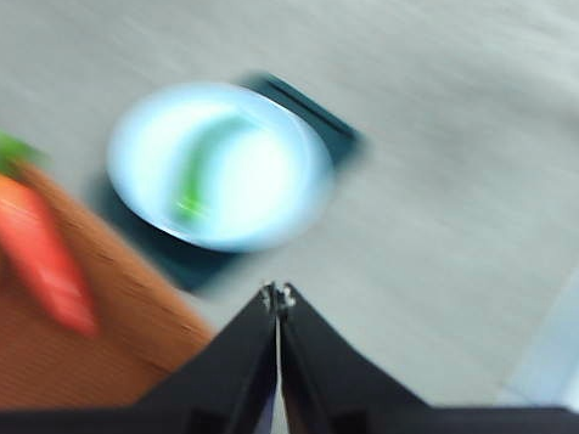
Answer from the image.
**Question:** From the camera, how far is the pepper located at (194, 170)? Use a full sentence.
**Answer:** The range from the camera to the pepper located at (194, 170) is 57.7 cm.

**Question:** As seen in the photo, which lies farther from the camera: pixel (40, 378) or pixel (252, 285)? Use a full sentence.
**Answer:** Of pixel (40, 378) and pixel (252, 285), the one farther from the camera is pixel (252, 285).

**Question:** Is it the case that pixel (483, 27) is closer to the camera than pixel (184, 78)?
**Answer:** no

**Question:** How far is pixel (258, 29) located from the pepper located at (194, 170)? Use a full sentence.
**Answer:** As the crow flies, pixel (258, 29) to the pepper located at (194, 170) is 25.9 cm.

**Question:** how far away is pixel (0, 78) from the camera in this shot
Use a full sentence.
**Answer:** The distance between the lens and pixel (0, 78) is 63.6 cm.

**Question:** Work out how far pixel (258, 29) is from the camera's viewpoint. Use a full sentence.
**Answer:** Looking through the camera, pixel (258, 29) is about 72.8 cm away.

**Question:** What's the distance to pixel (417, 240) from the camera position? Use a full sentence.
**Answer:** The scene depth at pixel (417, 240) is 55.5 cm.

